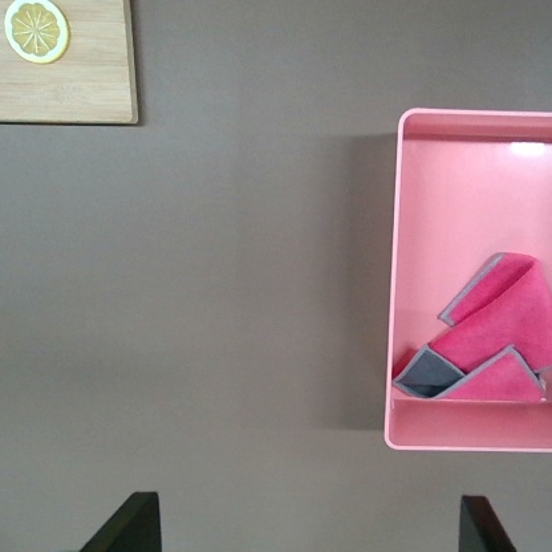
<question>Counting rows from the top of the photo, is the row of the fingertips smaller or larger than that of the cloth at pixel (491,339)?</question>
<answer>Larger.</answer>
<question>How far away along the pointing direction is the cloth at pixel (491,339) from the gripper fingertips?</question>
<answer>Approximately 41.0 centimetres.</answer>
